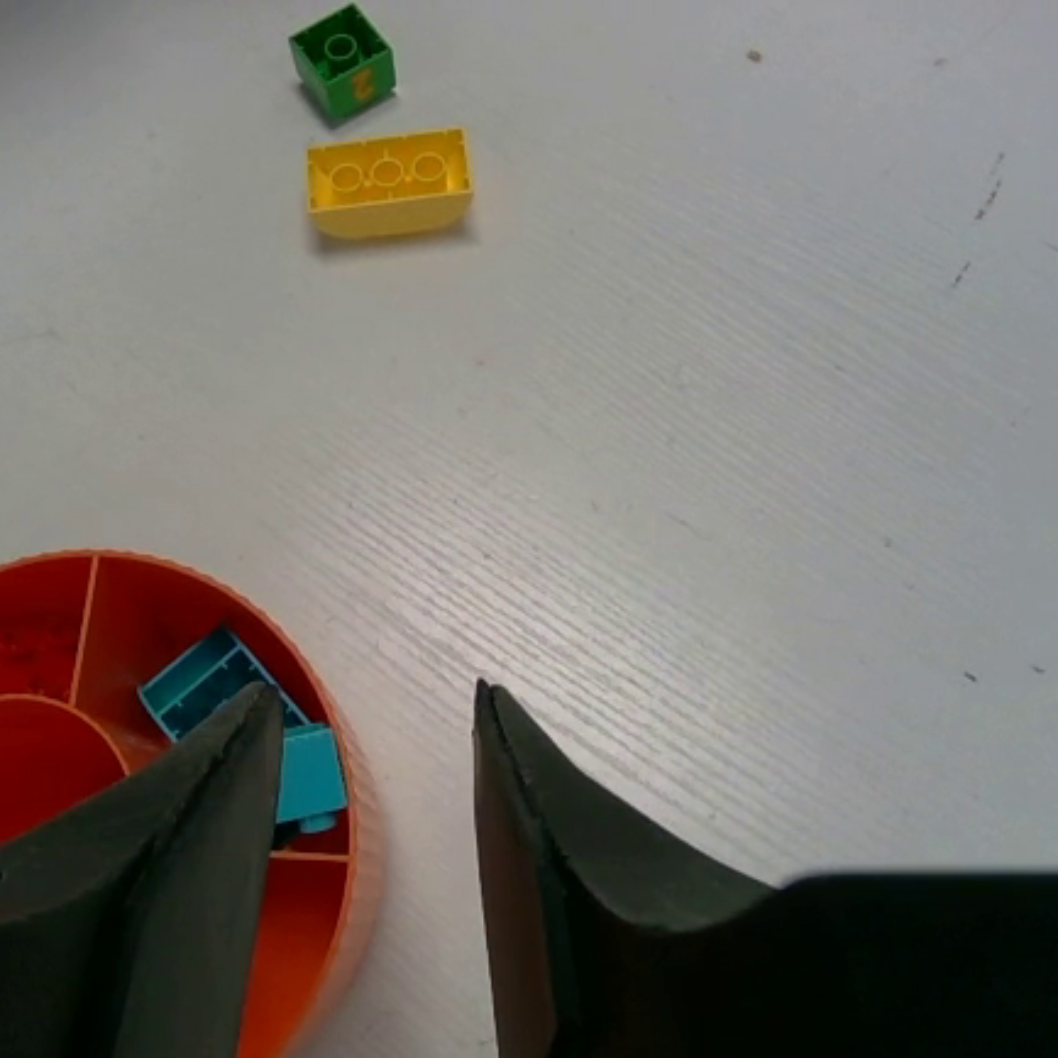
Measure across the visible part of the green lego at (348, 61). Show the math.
True size ≈ 3.8 cm
Opposite edges: (303, 87), (384, 42)
Size in the image = √((384 − 303)² + (87 − 42)²) = 93 px
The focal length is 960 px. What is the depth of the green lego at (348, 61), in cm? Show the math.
Distance = focal length × true size ÷ size in the image = 960 × 3.8 ÷ 93 = 39.2 cm
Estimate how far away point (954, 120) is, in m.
0.377
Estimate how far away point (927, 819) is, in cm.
30.2
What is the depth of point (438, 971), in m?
0.301
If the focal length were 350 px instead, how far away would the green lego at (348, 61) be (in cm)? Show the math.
Distance = focal length × true size ÷ size in the image = 350 × 3.8 ÷ 93 = 14.3 cm
